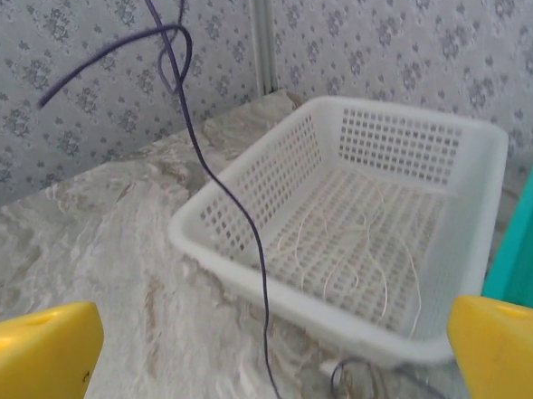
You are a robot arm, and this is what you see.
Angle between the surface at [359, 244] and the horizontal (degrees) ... 0
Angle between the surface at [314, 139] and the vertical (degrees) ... 15
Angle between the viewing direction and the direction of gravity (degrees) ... 51
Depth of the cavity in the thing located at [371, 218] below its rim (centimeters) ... 10
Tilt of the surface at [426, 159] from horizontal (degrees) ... 75
